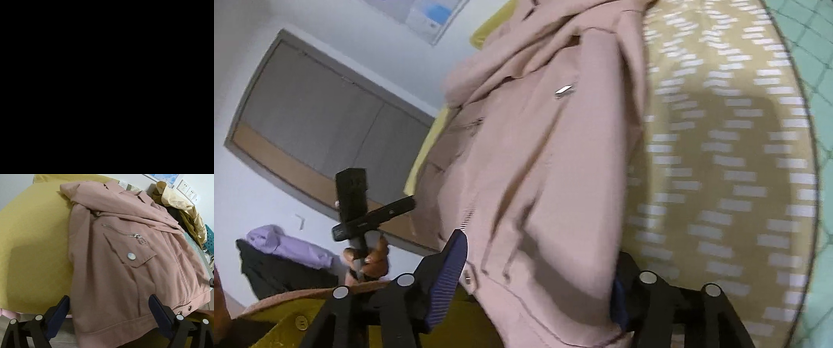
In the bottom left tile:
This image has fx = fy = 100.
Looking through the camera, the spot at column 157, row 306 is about 3 in away.
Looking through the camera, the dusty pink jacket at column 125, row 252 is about 6 in away.
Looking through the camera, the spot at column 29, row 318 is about 3 in away.
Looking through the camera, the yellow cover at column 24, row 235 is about 5 in away.
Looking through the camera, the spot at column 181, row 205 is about 13 in away.
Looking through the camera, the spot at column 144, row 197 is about 15 in away.
